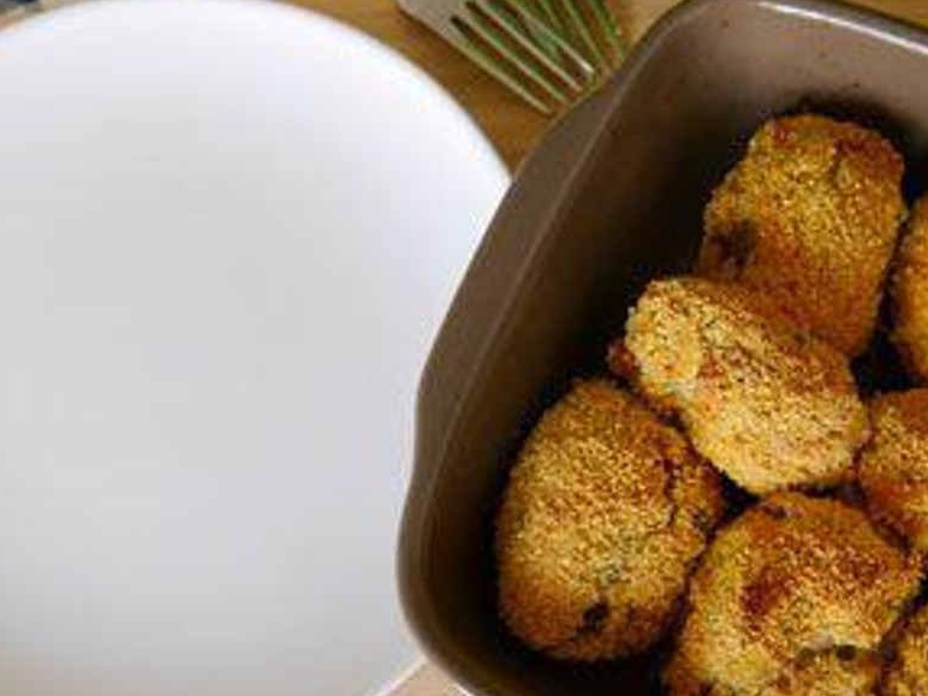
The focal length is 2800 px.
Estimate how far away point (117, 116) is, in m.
0.863
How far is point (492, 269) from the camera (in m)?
0.754
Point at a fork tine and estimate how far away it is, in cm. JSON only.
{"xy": [517, 54], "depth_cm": 87.3}
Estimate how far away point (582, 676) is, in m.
0.762
